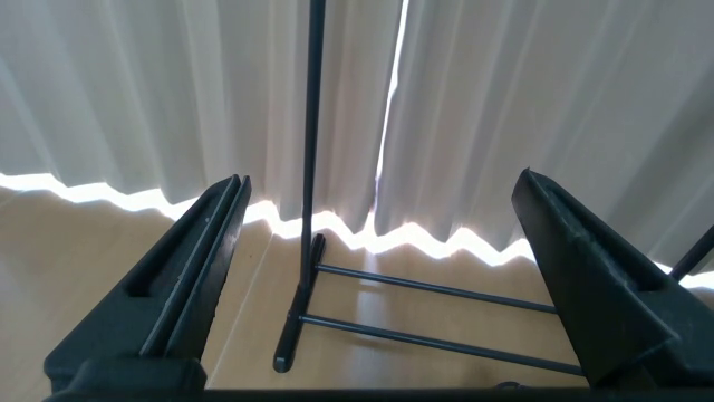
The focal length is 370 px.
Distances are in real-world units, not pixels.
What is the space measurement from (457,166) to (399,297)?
373mm

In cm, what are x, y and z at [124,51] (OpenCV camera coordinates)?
(-55.2, -36.1, 86.3)

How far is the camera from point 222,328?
2.709 ft

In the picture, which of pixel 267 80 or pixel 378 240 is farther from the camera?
pixel 378 240

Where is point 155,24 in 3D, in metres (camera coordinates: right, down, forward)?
(-0.450, -0.405, 0.816)

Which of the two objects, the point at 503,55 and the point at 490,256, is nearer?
the point at 503,55

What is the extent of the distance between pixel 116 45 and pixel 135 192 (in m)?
0.457

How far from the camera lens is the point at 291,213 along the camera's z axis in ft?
3.578

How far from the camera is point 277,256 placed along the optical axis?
1.007 metres

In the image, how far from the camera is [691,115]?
30.12 inches

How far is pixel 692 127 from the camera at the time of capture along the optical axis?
77.9 centimetres

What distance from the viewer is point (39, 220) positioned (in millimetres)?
1008

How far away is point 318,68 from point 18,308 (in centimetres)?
86.8

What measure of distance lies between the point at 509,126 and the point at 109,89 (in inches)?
40.21

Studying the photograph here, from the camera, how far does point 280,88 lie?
888 mm

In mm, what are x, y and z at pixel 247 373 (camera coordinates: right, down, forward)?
(-224, 365, 758)

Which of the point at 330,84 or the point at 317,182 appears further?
the point at 317,182

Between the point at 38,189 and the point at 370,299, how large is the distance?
108.3cm

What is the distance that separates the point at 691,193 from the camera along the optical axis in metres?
0.871

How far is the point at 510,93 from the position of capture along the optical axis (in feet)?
2.637

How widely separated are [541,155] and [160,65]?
963mm
